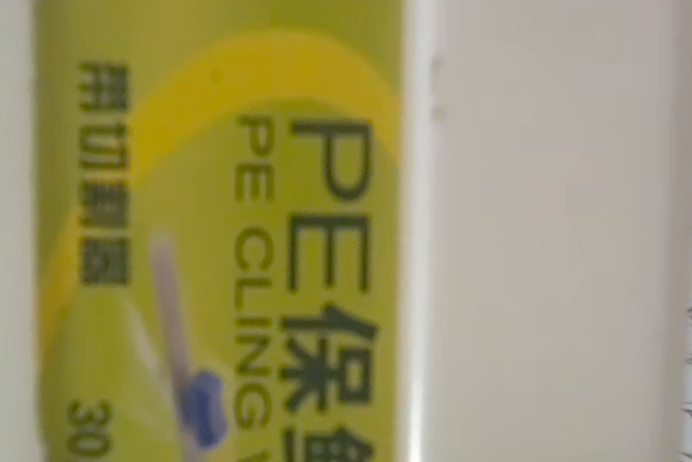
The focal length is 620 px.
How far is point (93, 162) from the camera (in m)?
0.053
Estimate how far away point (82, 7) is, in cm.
5.2
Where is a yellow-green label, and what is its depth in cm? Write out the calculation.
Pixel: (167, 142)
Edge pixels: (42, 263), (396, 264)
Size in the image = √((396 − 42)² + (264 − 263)²) = 354 px
True size ≈ 3.0 cm
Depth = focal length × true size ÷ size in the image = 620 × 3.0 ÷ 354 = 5.3 cm
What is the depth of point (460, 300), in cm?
5.3
